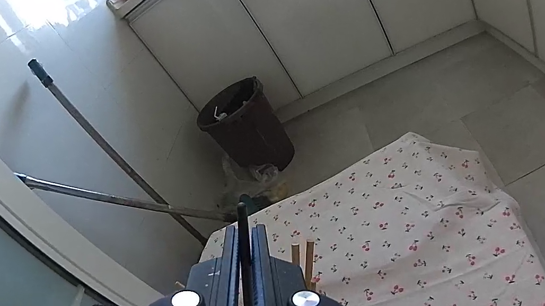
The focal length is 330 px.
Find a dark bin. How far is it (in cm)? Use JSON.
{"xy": [249, 135], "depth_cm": 104.5}
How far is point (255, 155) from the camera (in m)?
1.097
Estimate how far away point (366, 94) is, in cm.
118.8
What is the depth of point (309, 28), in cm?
107.3
